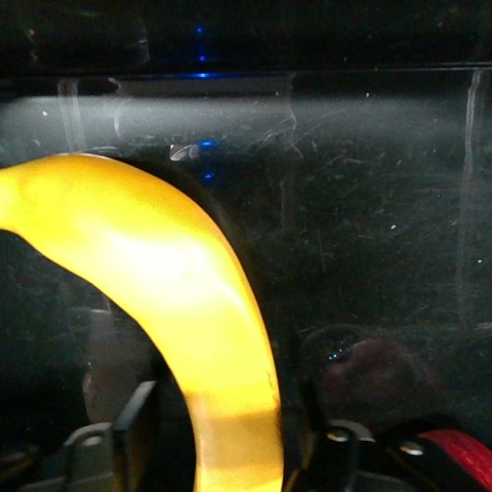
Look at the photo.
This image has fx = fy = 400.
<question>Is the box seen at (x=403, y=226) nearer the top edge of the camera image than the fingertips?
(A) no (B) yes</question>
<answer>(B)</answer>
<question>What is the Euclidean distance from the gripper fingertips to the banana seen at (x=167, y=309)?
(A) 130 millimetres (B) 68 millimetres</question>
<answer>(B)</answer>
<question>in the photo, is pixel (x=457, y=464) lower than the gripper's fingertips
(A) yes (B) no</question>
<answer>(A)</answer>
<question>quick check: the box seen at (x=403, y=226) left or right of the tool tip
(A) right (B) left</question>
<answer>(A)</answer>
